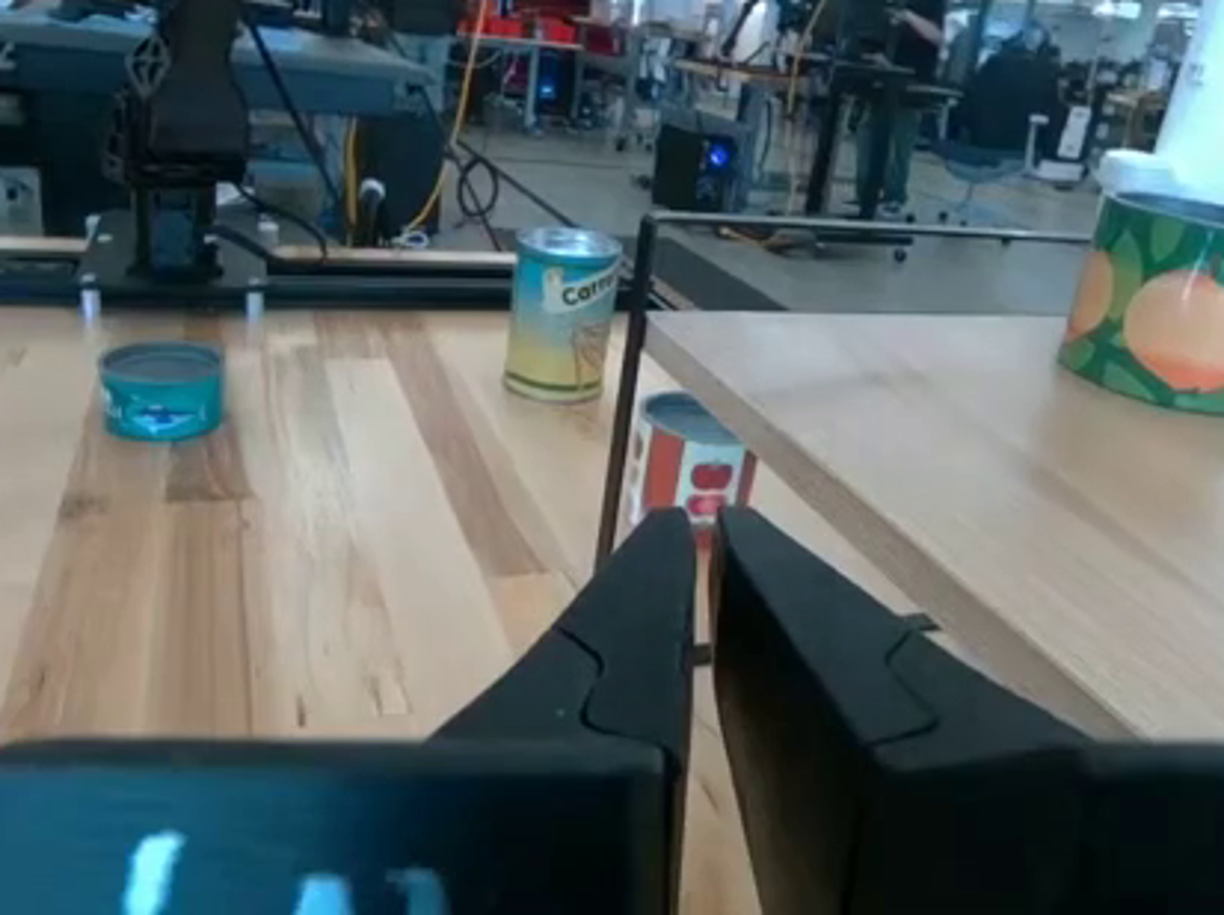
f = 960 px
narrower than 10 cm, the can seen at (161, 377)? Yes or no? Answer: Yes.
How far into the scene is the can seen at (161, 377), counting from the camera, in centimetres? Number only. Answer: 51
